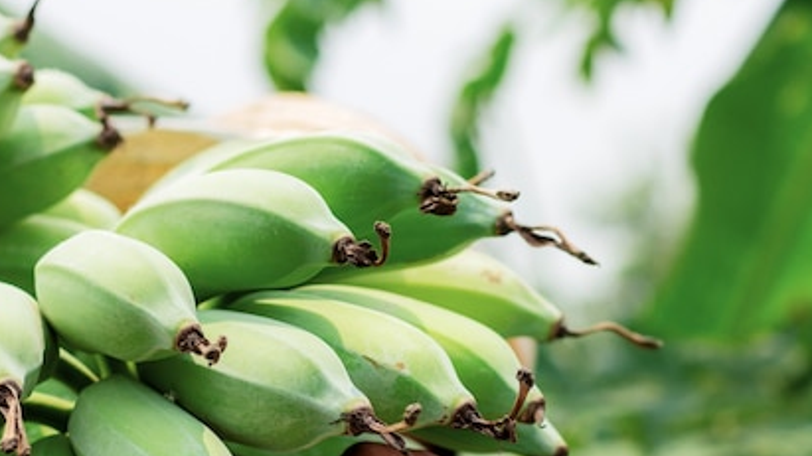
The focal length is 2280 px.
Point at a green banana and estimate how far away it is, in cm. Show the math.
Pixel: (487, 295)
Edges: (332, 275), (660, 342)
Size in pixels = √((660 - 332)² + (342 - 275)²) = 335 px
Actual size ≈ 12.0 cm
Distance = focal length · actual size / size in pixels = 2280 · 12.0 / 335 = 81.7 cm
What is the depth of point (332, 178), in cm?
75.8
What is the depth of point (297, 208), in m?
0.72
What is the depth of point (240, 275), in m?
0.74
